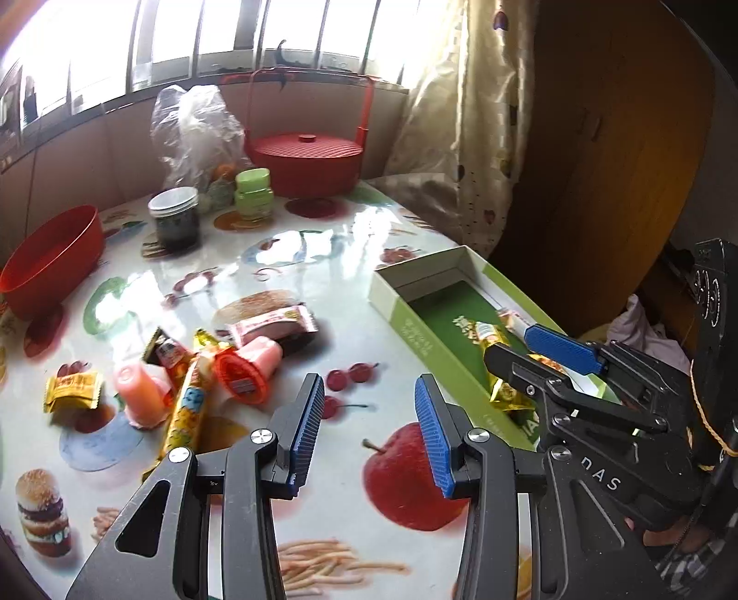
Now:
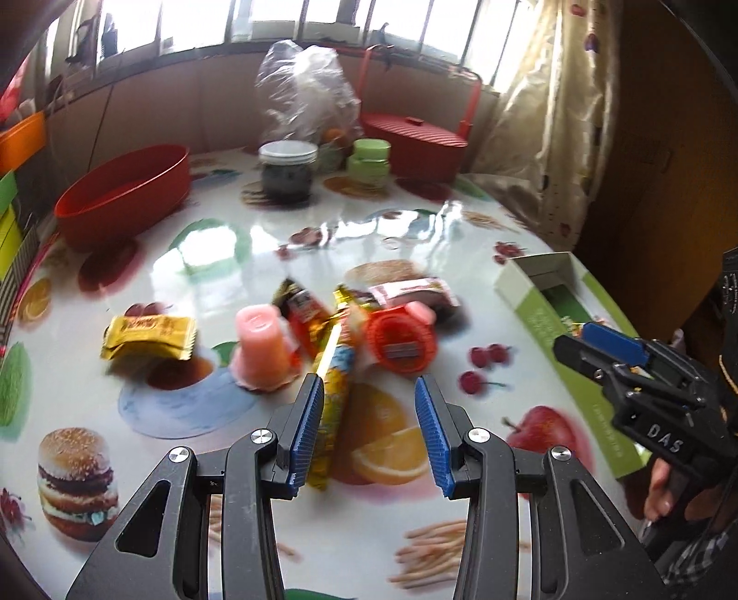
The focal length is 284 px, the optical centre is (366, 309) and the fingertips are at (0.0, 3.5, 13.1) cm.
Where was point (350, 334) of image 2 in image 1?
[199, 376]
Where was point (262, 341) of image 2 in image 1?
[131, 390]
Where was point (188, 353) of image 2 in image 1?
[95, 403]
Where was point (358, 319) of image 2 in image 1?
[207, 361]
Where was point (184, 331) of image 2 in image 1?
[92, 385]
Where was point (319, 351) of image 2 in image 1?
[179, 393]
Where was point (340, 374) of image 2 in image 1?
[189, 412]
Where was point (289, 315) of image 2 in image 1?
[160, 363]
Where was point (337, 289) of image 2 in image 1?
[198, 333]
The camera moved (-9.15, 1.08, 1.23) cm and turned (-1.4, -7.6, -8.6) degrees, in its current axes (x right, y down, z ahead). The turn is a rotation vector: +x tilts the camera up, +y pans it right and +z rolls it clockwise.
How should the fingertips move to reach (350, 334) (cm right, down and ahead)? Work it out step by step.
Match in image 1: (199, 376)
Lens distortion: too large to triangulate
Depth ≈ 17.9 cm
Right of the camera = (x - centre x) · depth / focal length = (350 - 366) · 17.9 / 284 = -1.0 cm
Down from the camera = (y - centre y) · depth / focal length = (334 - 309) · 17.9 / 284 = 1.6 cm
From the fingertips = (right, down, depth) - fingertips = (-1.0, 1.6, 17.9) - (0.0, 3.5, 13.1) = (-1.0, -1.9, 4.8) cm
Between the fingers? no
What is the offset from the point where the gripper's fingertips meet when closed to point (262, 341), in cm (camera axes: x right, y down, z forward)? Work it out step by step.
Match in image 1: (131, 390)
Lens distortion: too large to triangulate
Depth ≈ 14.6 cm
Right of the camera ≈ -5.6 cm
Down from the camera ≈ 1.7 cm
From the fingertips = (right, down, depth) - fingertips = (-5.6, 1.7, 14.6) - (0.0, 3.5, 13.1) = (-5.6, -1.8, 1.5) cm
Between the fingers? no
